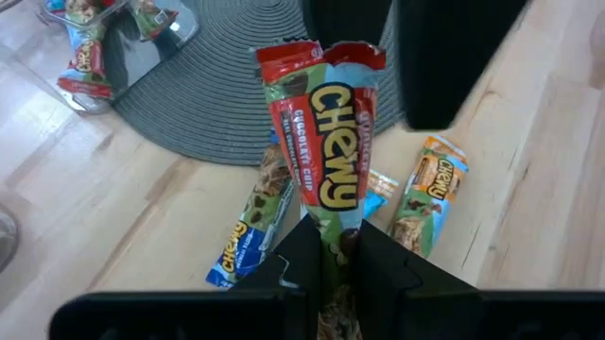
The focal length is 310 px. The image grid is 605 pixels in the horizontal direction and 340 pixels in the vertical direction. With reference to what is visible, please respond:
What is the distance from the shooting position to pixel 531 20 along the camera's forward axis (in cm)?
30.2

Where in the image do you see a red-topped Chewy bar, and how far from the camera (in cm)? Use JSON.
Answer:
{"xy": [326, 142], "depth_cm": 8.0}

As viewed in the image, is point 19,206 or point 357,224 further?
point 19,206

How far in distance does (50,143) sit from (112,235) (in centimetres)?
10.6

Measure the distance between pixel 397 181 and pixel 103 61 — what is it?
264 millimetres

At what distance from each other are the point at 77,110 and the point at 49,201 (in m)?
0.083

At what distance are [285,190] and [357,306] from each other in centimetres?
13.1

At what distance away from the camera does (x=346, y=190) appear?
8.4cm

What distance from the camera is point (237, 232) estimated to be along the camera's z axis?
19.7cm

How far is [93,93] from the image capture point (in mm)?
257

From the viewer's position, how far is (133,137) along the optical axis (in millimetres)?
257

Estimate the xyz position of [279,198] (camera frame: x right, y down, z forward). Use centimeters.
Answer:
(-1.7, 1.7, 20.9)

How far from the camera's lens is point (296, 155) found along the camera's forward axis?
0.084m

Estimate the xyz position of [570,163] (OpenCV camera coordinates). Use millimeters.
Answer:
(214, -8, 244)

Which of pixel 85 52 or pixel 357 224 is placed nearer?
pixel 357 224

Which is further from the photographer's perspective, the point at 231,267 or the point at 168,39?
the point at 168,39

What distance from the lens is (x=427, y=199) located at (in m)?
0.218

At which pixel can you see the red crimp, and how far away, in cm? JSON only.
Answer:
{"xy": [334, 227], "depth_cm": 8.6}

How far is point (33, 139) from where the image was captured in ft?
0.844
